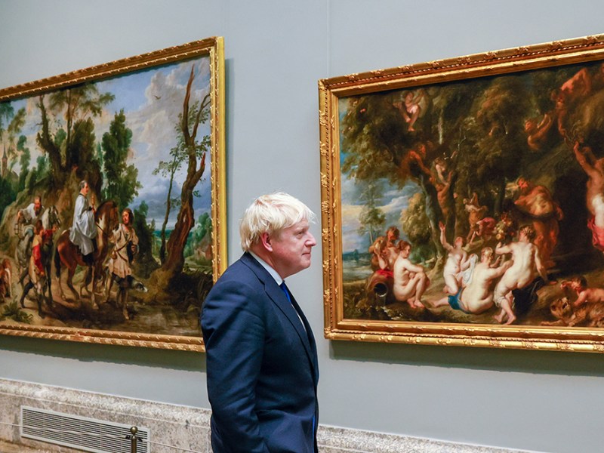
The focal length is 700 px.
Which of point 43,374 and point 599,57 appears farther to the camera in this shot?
point 43,374

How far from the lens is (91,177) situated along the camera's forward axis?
8.00 m

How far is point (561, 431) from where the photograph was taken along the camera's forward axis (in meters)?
5.29

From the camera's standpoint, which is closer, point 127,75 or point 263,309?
point 263,309

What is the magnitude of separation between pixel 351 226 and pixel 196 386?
8.17 ft

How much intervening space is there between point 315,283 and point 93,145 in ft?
10.8

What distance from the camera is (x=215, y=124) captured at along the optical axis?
695cm

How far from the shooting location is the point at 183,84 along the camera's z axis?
7295 mm

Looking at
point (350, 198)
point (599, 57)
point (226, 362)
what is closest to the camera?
point (226, 362)

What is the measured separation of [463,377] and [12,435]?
5.87 metres

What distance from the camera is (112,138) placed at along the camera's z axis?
7.87m

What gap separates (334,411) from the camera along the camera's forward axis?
6.39m

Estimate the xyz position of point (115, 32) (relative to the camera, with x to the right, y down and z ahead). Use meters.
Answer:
(-2.16, -2.25, 8.09)

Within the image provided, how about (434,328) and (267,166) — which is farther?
(267,166)

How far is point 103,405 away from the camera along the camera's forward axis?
7.88 meters

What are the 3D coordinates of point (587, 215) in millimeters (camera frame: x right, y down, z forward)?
(2111, -81, 5118)

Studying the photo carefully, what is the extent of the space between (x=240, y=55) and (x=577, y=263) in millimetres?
3858

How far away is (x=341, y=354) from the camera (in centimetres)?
635

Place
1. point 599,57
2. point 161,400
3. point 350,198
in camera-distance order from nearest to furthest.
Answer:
point 599,57 < point 350,198 < point 161,400

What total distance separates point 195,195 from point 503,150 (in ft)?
10.4

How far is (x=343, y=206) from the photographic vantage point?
6219mm

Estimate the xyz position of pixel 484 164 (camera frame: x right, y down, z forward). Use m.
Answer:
(1.46, -0.49, 5.54)

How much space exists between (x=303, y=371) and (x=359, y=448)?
7.91 feet
